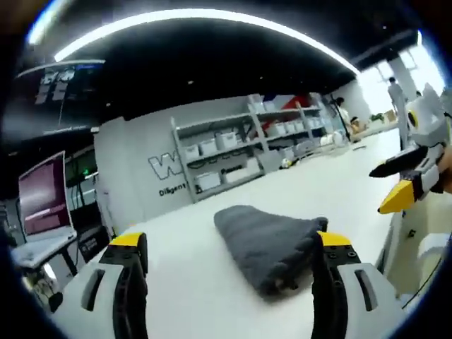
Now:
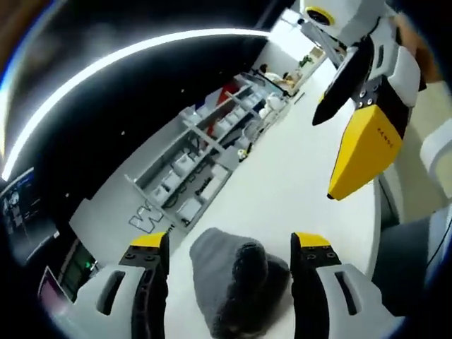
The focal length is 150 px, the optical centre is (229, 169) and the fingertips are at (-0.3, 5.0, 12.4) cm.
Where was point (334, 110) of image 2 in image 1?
[386, 173]
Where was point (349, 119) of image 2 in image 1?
[398, 181]
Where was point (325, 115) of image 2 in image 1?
[379, 174]
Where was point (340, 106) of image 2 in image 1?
[391, 174]
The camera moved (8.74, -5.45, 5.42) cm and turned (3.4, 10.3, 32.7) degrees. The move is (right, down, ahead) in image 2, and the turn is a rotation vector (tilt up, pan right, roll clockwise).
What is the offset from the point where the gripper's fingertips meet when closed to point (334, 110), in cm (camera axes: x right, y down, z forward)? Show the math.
Same point in image 1: (386, 173)
Lens distortion: too large to triangulate
Depth ≈ 14.1 cm
Right of the camera ≈ 13.0 cm
Down from the camera ≈ -7.3 cm
Offset = (right, down, depth) - fingertips = (13.0, -7.3, 14.1) - (-0.3, 5.0, 12.4) = (13.3, -12.3, 1.7) cm
Between the fingers? no
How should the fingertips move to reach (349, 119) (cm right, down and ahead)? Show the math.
Same point in image 1: (398, 181)
Lens distortion: too large to triangulate
Depth ≈ 18.9 cm
Right of the camera ≈ 21.2 cm
Down from the camera ≈ -8.8 cm
Offset = (right, down, depth) - fingertips = (21.2, -8.8, 18.9) - (-0.3, 5.0, 12.4) = (21.5, -13.8, 6.5) cm
Between the fingers? no
